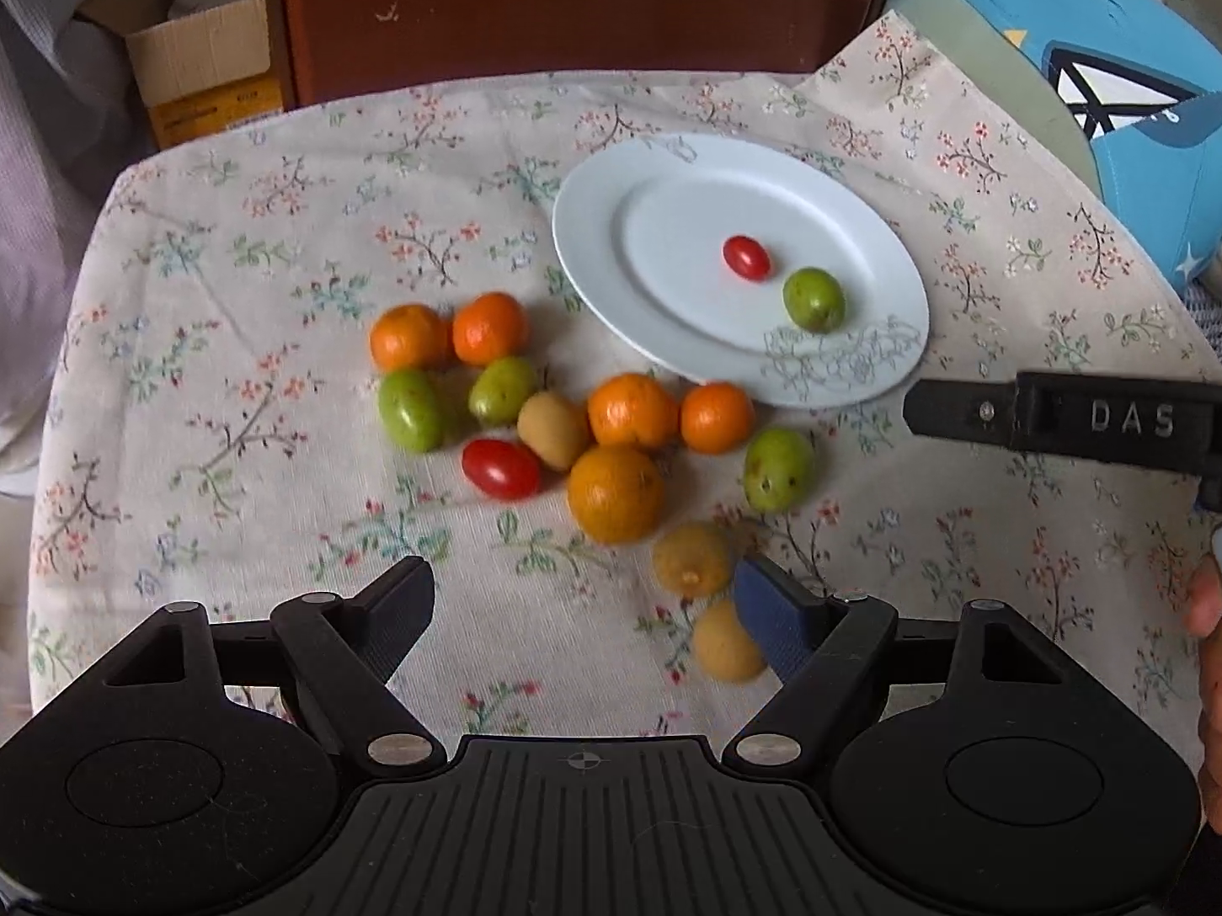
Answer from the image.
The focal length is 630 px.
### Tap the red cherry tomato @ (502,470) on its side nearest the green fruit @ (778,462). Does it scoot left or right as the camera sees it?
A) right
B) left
B

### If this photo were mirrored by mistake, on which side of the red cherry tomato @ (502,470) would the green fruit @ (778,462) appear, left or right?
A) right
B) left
B

